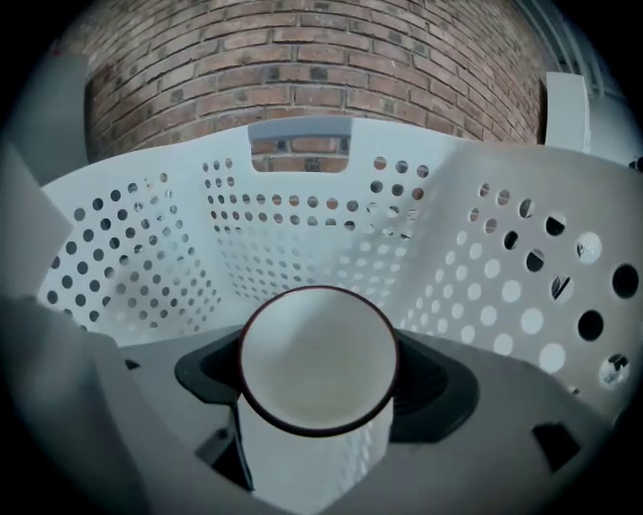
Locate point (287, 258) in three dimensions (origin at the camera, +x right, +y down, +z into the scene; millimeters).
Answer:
(-33, 2, 146)

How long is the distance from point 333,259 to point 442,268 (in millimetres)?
88

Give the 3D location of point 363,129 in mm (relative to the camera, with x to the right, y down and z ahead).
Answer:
(28, -84, 82)

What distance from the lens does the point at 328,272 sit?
14.6cm

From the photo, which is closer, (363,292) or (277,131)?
(277,131)

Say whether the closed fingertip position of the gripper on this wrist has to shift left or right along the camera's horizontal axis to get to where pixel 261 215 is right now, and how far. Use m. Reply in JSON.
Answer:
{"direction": "left", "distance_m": 0.046}

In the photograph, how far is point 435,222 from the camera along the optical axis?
9.6cm

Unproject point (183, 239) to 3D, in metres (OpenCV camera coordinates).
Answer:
(-0.143, -0.017, 0.125)

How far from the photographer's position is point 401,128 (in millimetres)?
76

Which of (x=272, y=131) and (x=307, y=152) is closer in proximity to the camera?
(x=272, y=131)

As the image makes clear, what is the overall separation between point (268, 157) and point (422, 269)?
15.63 inches

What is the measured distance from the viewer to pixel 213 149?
0.102m

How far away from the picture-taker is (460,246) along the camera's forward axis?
7.5 centimetres

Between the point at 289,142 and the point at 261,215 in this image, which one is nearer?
the point at 261,215

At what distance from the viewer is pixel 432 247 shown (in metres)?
0.100

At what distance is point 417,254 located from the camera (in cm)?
11.4

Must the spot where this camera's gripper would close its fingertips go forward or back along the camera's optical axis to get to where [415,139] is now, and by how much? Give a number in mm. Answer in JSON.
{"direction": "back", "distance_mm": 29}

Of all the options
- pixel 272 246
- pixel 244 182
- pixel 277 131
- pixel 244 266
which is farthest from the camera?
pixel 244 266

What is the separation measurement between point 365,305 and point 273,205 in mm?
106

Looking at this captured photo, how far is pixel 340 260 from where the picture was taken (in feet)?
0.447

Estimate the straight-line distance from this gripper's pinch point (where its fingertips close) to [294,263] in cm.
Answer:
6.5

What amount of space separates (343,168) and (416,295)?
366 millimetres

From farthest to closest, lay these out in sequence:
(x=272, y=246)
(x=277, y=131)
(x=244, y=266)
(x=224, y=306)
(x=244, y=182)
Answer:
(x=224, y=306) > (x=244, y=266) > (x=272, y=246) > (x=244, y=182) > (x=277, y=131)

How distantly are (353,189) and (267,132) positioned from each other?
3.10 inches

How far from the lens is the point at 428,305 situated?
0.098 m

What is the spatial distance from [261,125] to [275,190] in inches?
2.10

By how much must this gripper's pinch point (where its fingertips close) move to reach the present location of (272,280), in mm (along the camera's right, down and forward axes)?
(-48, -26, 60)
